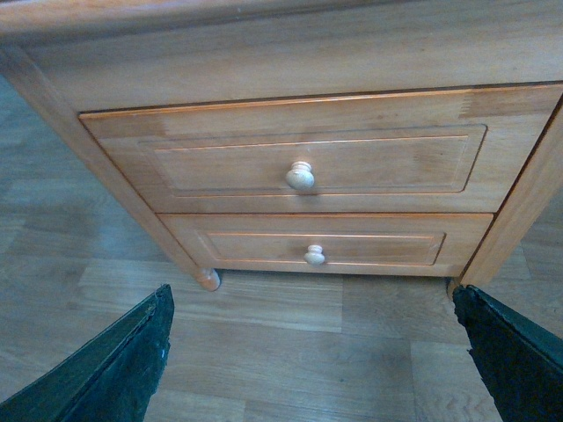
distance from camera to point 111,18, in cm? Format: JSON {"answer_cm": 21.2}
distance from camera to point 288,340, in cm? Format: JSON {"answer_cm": 56.8}
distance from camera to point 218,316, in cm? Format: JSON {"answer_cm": 61.3}
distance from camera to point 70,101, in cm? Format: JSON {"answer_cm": 29.0}
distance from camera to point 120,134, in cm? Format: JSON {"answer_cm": 31.2}
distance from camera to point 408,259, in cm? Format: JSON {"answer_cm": 44.6}
